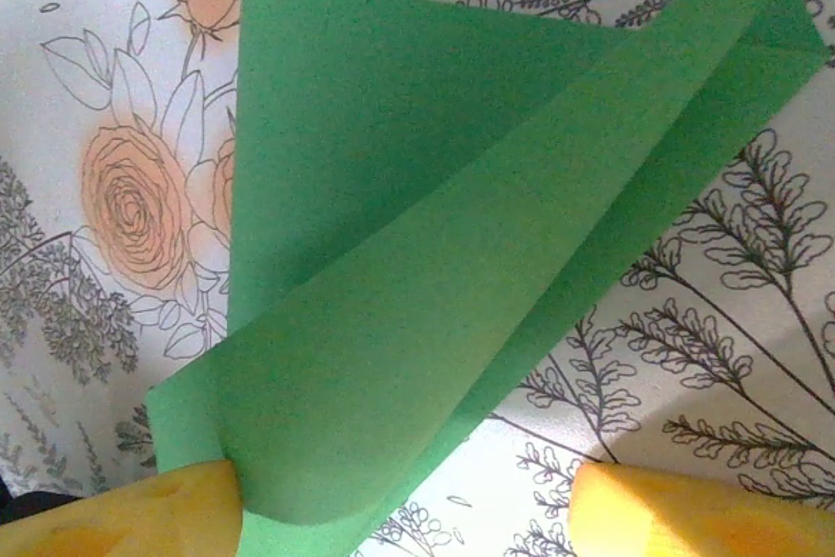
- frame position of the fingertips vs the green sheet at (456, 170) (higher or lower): lower
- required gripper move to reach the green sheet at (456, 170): right: 6 mm, then up: 50 mm, then forward: 12 mm
